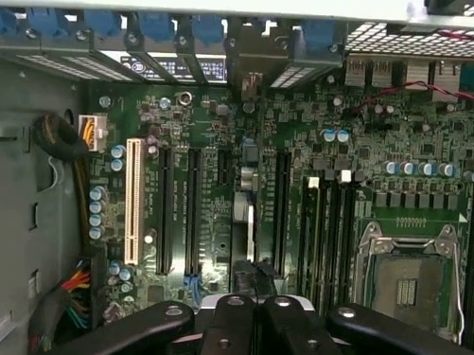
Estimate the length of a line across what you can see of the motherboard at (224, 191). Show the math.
Actual size ≈ 27.4 cm
Edges: (91, 183), (473, 206)
Apparent size = √((473 - 91)² + (206 - 183)²) = 383 px
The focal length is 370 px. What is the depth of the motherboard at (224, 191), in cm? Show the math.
Distance from the camera = focal length × actual size / apparent size = 370 × 27.4 / 383 = 26.5 cm
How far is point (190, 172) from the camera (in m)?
0.26
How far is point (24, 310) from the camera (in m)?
0.20
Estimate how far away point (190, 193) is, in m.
0.26
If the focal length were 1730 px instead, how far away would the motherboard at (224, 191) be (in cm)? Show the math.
Distance from the camera = focal length × actual size / apparent size = 1730 × 27.4 / 383 = 123.8 cm
